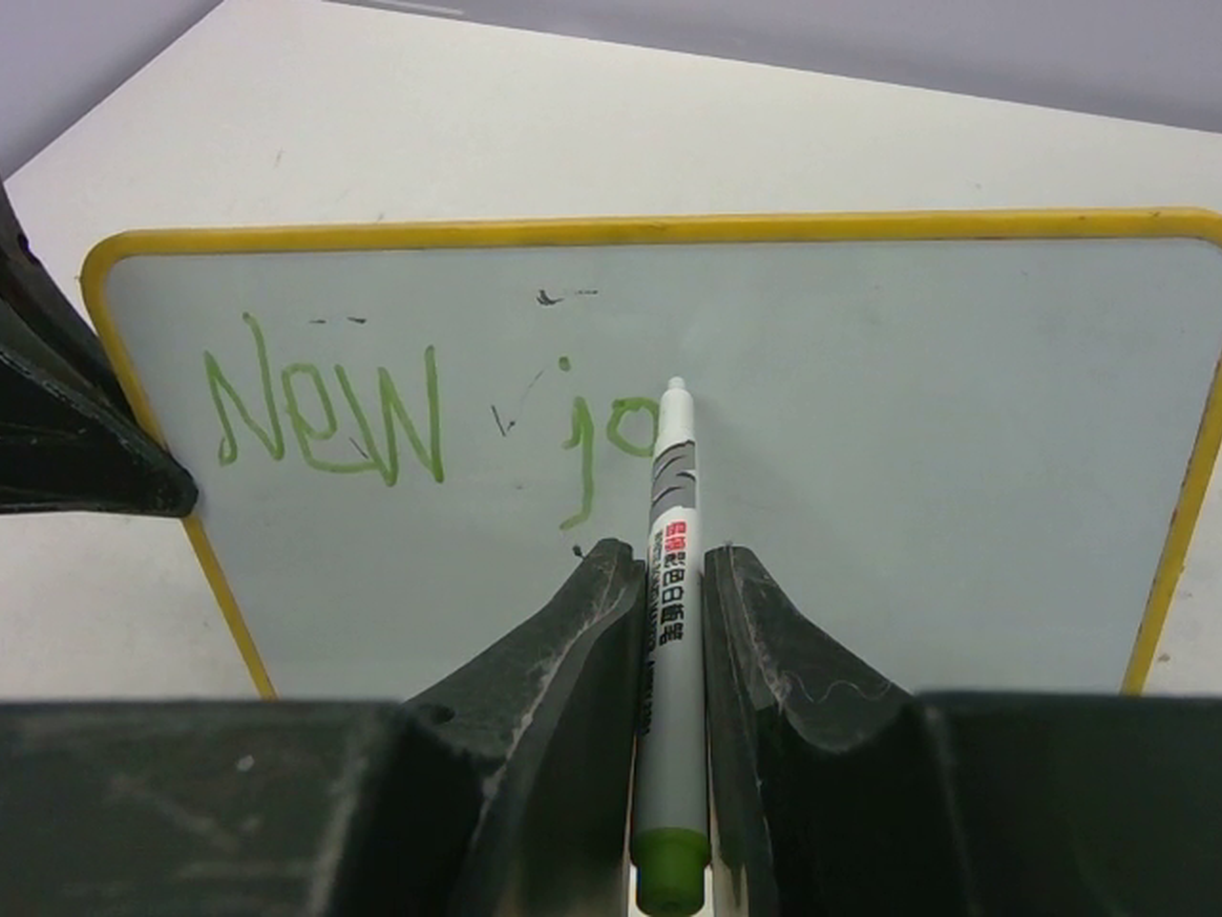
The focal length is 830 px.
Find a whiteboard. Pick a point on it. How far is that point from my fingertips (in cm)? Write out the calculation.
Where the fingertips would meet: at (671, 559), depth ≈ 14.9 cm
Whiteboard: at (961, 371), depth ≈ 21.0 cm
Forward = object depth − fingertip depth = 21.0 − 14.9 = 6.1 cm
Right of the fingertips ≈ 7.2 cm
Down from the fingertips ≈ -4.0 cm
Straight-line distance = √(forward² + right² + down²) = √(6.1² + 7.2² + (-4.0)²) = 10.2 cm
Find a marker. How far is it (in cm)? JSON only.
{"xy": [669, 849], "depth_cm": 9.2}
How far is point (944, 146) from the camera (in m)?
0.530
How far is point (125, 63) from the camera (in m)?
0.679
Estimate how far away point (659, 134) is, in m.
0.563
